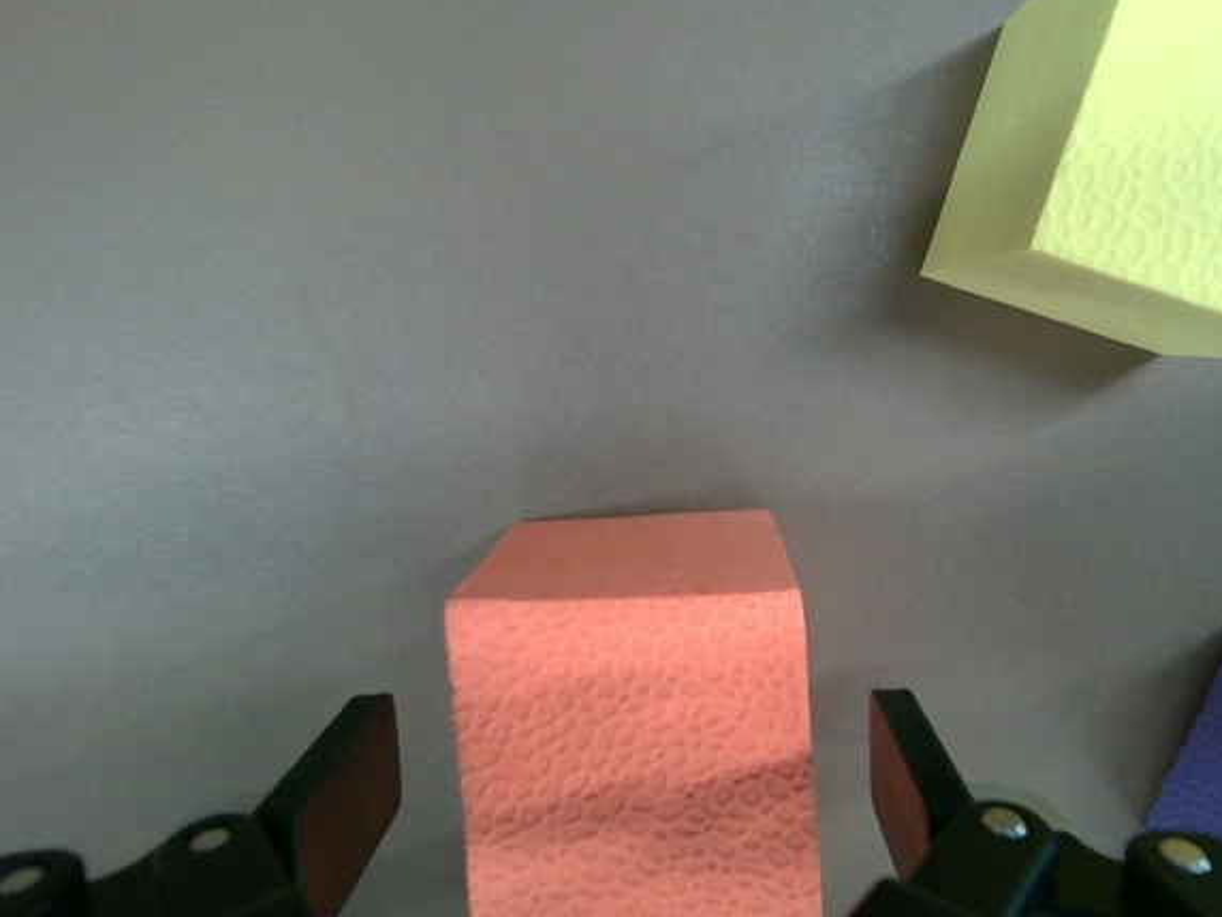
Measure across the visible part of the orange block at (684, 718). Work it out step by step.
Real size ≈ 5.8 cm
Edge pixels: (457, 732), (809, 711)
Size in the image = sqrt((809 - 457)^2 + (732 - 711)^2) = 353 px
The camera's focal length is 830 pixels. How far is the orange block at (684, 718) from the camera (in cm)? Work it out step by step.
Distance from the camera = focal length * real size / size in the image = 830 * 5.8 / 353 = 13.6 cm
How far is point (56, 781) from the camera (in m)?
0.203
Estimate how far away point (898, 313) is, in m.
0.192
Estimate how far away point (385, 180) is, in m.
0.191
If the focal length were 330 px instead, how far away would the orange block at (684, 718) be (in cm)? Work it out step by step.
Distance from the camera = focal length * real size / size in the image = 330 * 5.8 / 353 = 5.4 cm
